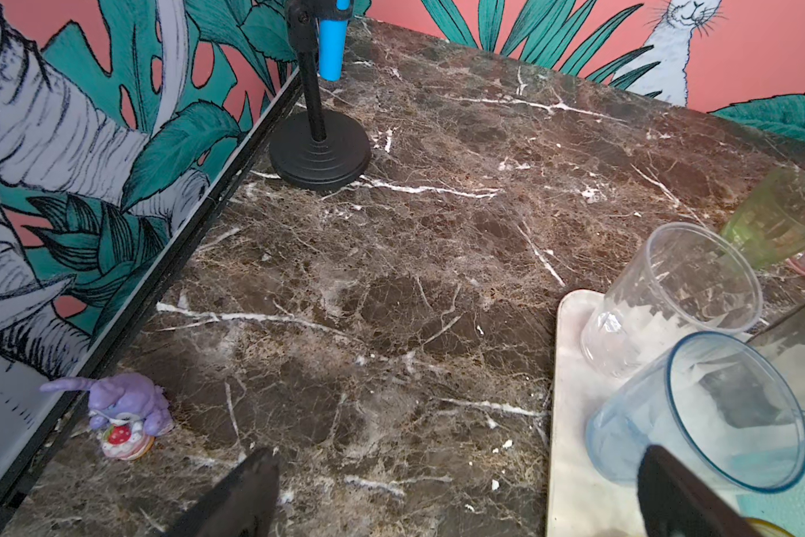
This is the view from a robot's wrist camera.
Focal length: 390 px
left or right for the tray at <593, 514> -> To reach the tray at <593, 514>, the hand has to go right.
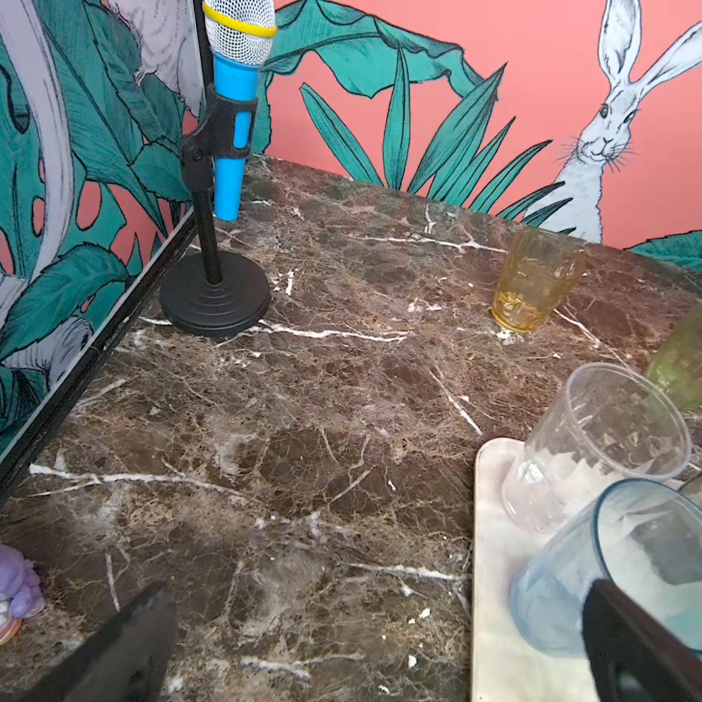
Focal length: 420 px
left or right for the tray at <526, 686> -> To reach the tray at <526, 686>, the hand has to go right.
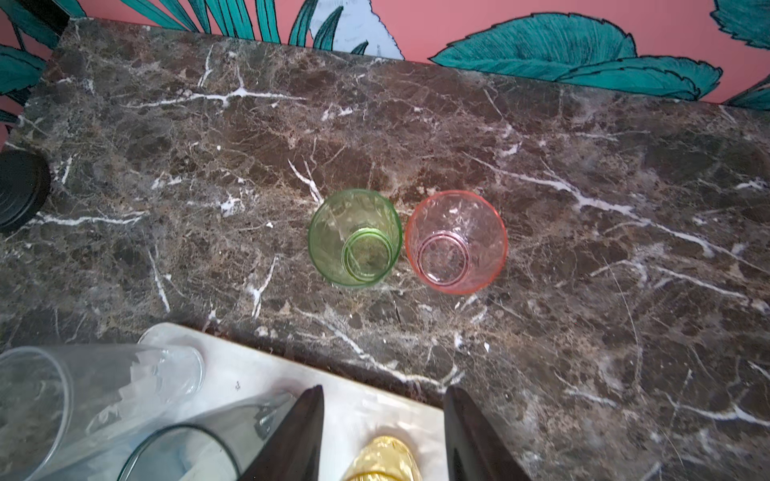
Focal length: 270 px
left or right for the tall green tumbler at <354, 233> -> To reach the tall green tumbler at <354, 233>, the hand has to go left.
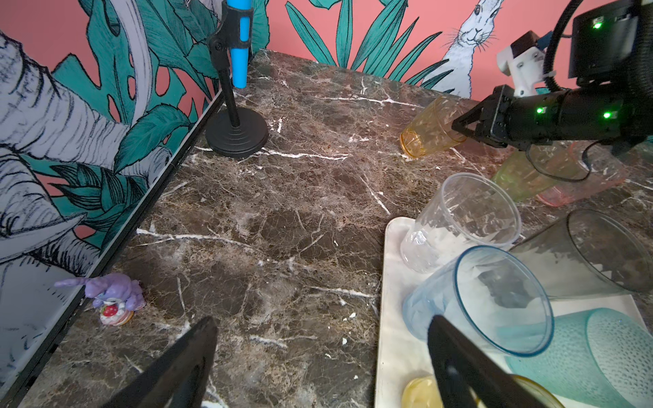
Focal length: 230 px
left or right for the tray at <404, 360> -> To reach the tray at <404, 360>, the hand has to go right.
